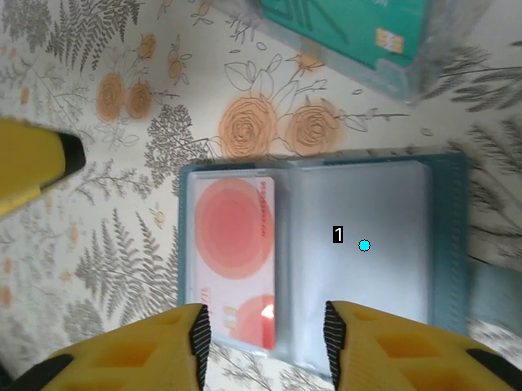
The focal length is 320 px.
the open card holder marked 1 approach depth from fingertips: 1.7 inches.
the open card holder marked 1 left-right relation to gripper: Right.
